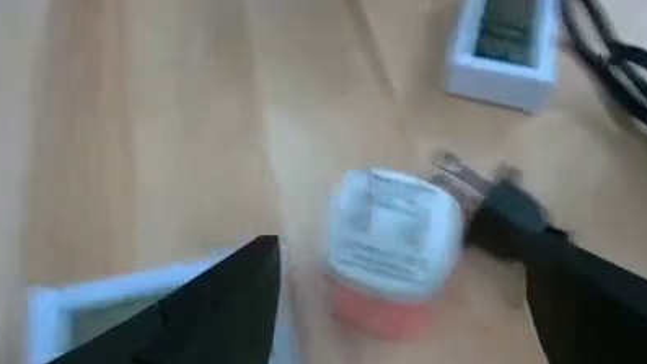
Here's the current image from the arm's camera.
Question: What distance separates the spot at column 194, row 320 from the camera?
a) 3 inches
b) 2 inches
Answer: a)

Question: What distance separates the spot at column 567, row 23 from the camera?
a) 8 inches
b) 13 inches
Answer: a)

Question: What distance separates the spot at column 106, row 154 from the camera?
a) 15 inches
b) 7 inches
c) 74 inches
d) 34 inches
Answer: b)

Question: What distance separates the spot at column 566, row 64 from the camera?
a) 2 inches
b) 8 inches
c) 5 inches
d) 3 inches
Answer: b)

